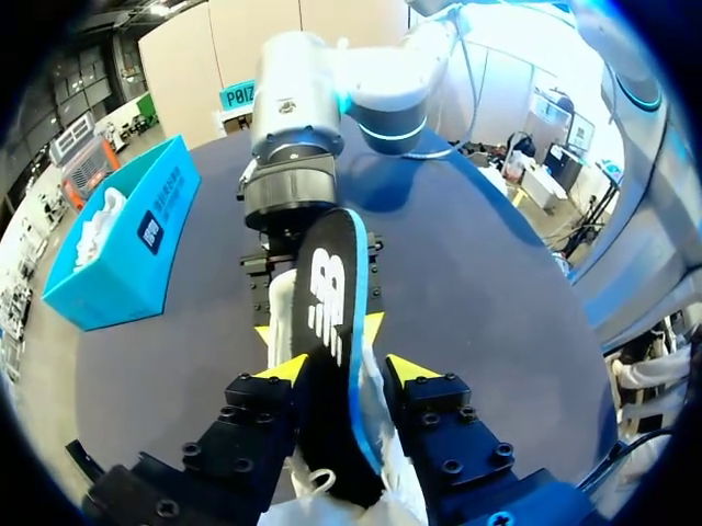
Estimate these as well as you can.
For point x=449, y=96 and point x=441, y=235, how much farther from the camera is the first? Roughly is fine.

124 cm

Which is closer to where the photo was taken from, point x=375, y=276 or point x=200, y=153?

point x=375, y=276

Looking at this photo, would you say point x=394, y=343 is nearer to the camera than point x=313, y=109? (yes/no)

no

Estimate the camera's range to point x=449, y=382. Roughly is fine.

8 cm

